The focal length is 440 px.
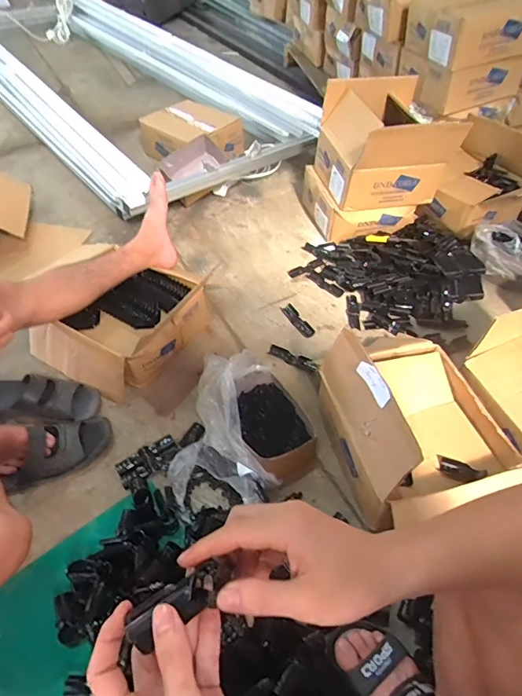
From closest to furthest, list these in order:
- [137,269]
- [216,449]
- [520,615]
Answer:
[520,615] → [216,449] → [137,269]

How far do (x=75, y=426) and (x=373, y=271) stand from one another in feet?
2.893

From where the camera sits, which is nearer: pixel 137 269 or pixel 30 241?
pixel 137 269

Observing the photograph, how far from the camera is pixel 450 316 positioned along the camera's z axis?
1.203 meters

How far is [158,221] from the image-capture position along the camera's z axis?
1.136m

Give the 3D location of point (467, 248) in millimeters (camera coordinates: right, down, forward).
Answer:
(610, -294, 1301)

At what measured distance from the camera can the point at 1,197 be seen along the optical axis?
1.337 meters

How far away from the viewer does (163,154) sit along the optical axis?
1674 millimetres

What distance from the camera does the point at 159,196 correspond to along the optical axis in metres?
1.145

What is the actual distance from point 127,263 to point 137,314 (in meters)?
0.134

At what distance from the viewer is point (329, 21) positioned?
5.807ft

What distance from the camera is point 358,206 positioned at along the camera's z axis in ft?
4.339

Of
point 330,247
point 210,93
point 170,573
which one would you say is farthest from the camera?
point 210,93

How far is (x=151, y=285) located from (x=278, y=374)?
39.4 cm

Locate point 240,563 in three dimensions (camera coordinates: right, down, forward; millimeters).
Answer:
(-16, 170, 347)

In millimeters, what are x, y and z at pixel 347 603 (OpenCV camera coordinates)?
(61, 180, 309)

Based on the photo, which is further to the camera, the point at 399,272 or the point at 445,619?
the point at 399,272

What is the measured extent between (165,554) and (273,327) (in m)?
0.619

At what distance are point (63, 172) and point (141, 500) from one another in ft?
4.391

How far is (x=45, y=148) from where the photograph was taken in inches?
67.94

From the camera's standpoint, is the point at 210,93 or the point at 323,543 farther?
the point at 210,93

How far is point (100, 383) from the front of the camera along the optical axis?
3.370 ft

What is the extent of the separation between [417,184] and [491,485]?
36.75 inches
